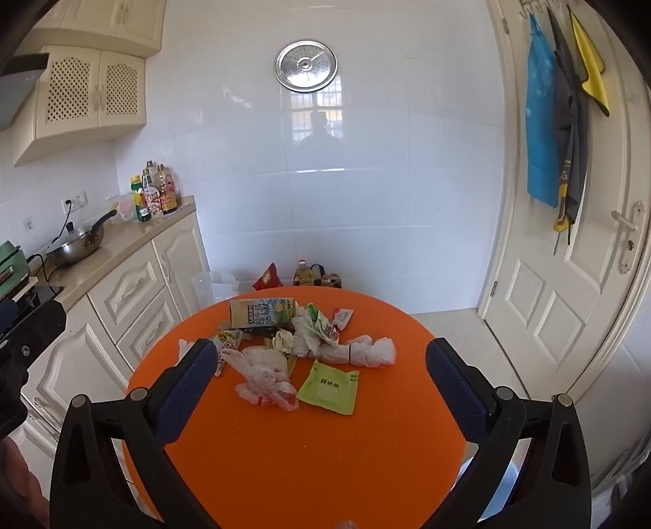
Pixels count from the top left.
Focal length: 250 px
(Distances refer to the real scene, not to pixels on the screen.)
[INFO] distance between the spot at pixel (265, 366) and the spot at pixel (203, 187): 116.5 cm
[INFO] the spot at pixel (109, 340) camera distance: 60.9 cm
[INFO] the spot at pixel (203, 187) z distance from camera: 118.6 cm
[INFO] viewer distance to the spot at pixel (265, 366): 32.4 cm
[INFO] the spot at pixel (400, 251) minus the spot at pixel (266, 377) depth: 101.9 cm
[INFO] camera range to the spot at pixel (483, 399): 6.2 cm
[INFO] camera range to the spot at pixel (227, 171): 114.9 cm
